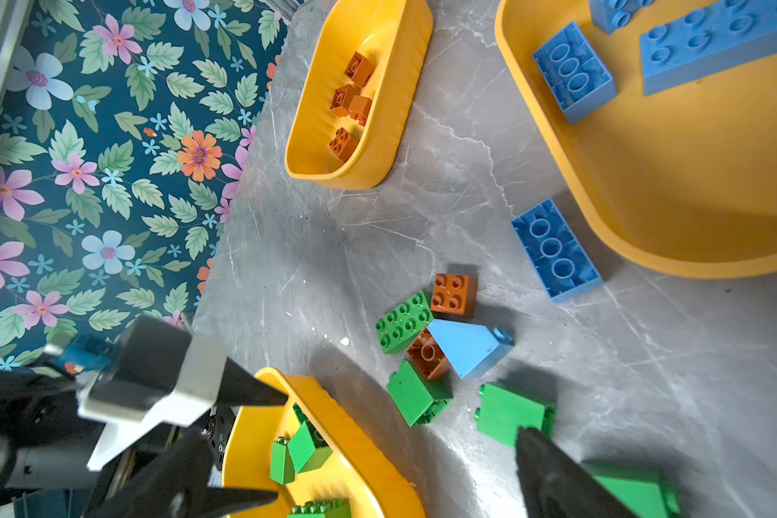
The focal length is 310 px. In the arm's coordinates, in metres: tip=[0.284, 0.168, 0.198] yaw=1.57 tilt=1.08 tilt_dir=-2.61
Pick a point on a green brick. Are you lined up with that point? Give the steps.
Green brick: pixel (420, 398)
Where the gripper would land, going straight down: (536, 420)
Gap right in the picture ≈ -0.074 m
Gap up in the picture ≈ 0.014 m
Picture right, in the arm's axes = (cos(yaw), sin(yaw)) = (cos(1.57), sin(1.57)) = (0.001, 1.000)
Picture up, in the arm's axes = (-sin(yaw), cos(yaw)) = (-1.000, 0.001)
Move = gap right · picture right + gap up · picture up = -0.074 · (0.001, 1.000) + 0.014 · (-1.000, 0.001) = (-0.014, -0.074) m
New position = tip + move = (0.284, 0.168) + (-0.014, -0.074) = (0.270, 0.094) m
Length of the move = √((-0.014)² + (-0.074)²) = 0.075 m
Lined up (within 0.02 m)? 0.075 ≥ 0.02, so no
